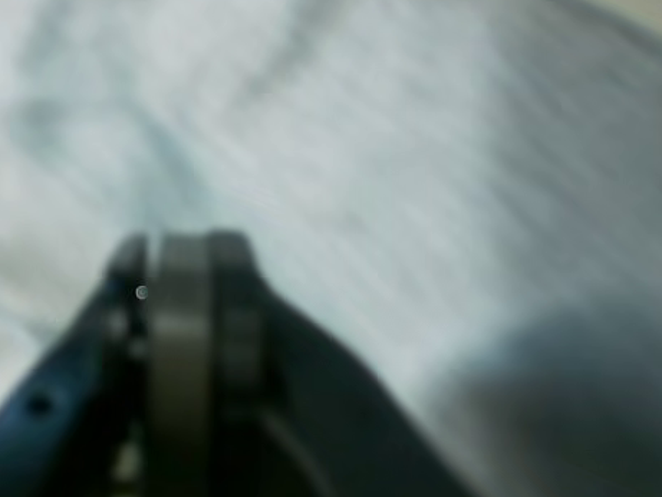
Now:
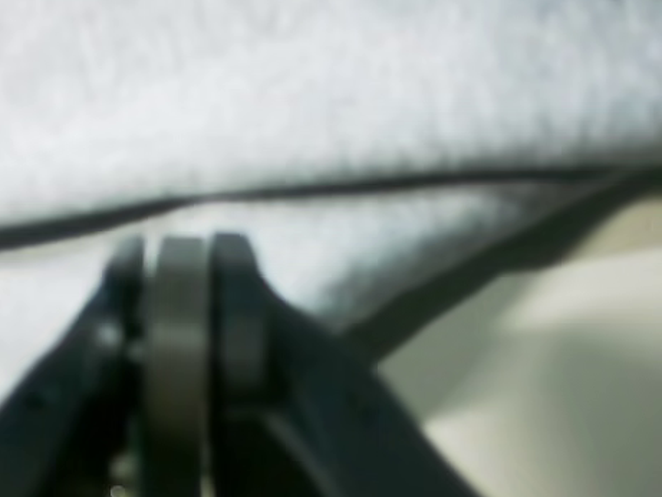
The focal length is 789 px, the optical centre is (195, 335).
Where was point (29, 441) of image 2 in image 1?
on the gripper
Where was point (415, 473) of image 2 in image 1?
on the gripper
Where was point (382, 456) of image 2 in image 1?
on the gripper
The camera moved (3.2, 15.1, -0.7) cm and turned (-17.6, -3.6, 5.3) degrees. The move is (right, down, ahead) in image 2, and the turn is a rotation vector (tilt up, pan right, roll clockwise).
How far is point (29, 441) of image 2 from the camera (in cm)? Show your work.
In image 1: it moves with the camera, so can't triangulate
Estimated depth ≈ 7.9 cm
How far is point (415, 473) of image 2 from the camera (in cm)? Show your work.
In image 1: it moves with the camera, so can't triangulate
Estimated depth ≈ 7.3 cm
